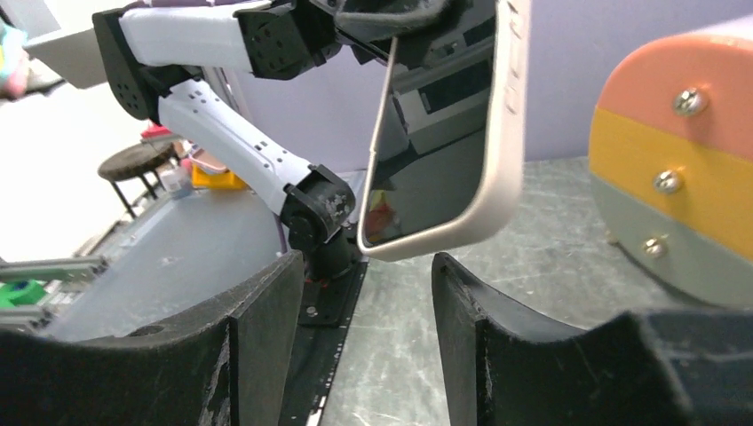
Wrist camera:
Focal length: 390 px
Prompt: How far are the tips of the gripper jaws from the beige case seen at column 485, row 217?
Response: about 61 mm

Prompt: how far ahead along the gripper direction is the phone seen at column 446, row 164
Response: about 5 mm

Prompt: left/right distance from the fingertips to the phone seen at column 446, row 164
Response: right by 25 mm

